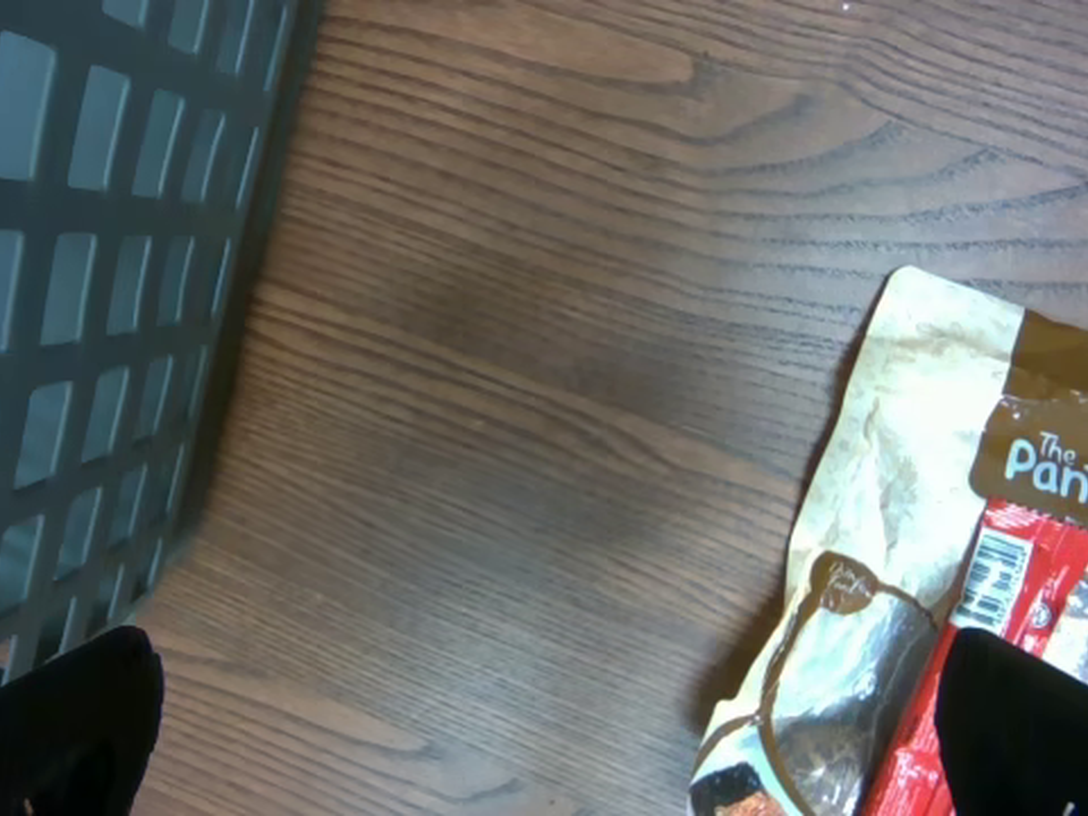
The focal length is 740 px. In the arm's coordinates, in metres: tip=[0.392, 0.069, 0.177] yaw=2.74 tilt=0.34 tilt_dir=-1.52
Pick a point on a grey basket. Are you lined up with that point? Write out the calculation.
Grey basket: pixel (44, 134)
Going straight down, the gripper lands at: (610, 430)
Offset right in the picture: about -0.101 m
Offset up in the picture: about 0.078 m
Picture right, in the arm's axes = (cos(yaw), sin(yaw)) = (cos(2.74), sin(2.74)) = (-0.920, 0.391)
Picture up, in the arm's axes = (-sin(yaw), cos(yaw)) = (-0.391, -0.920)
Move = offset right * picture right + offset up * picture up = -0.101 * (-0.920, 0.391) + 0.078 * (-0.391, -0.920) = (0.062, -0.111) m
Goal = tip + move = (0.392, 0.069) + (0.062, -0.111) = (0.454, -0.042) m
Length of the move = sqrt(0.062^2 + (-0.111)^2) = 0.127 m
Lined up (within 0.02 m)? 0.127 >= 0.02, so no
